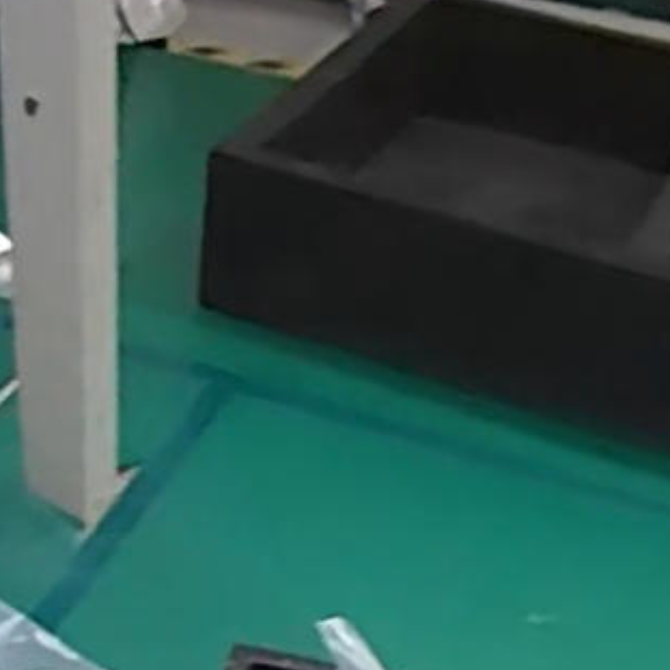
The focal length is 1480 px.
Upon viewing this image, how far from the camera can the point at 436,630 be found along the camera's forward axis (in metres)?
0.802

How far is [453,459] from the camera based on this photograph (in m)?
0.900

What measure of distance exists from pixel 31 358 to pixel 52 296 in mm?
41

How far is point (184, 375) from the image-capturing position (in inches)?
39.25

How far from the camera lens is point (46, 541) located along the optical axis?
2.695ft

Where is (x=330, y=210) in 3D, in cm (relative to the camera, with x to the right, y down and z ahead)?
(-0.4, -8.0, 97.7)

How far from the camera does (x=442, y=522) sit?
85.6 centimetres

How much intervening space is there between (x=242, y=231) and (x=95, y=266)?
250 mm

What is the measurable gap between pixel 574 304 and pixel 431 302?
3.68 inches

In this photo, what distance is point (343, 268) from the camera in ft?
3.262

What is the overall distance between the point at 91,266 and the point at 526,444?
0.307 meters

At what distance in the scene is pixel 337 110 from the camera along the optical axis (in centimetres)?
113.4

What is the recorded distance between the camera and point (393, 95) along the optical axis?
1201mm

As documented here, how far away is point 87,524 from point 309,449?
15.4 cm

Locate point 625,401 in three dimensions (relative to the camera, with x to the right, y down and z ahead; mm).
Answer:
(181, 43, 952)

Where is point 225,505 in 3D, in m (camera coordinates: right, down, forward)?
(-0.065, 0.101, 0.872)

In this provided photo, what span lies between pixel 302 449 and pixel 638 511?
7.89 inches

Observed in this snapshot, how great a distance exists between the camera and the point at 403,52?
3.870 feet
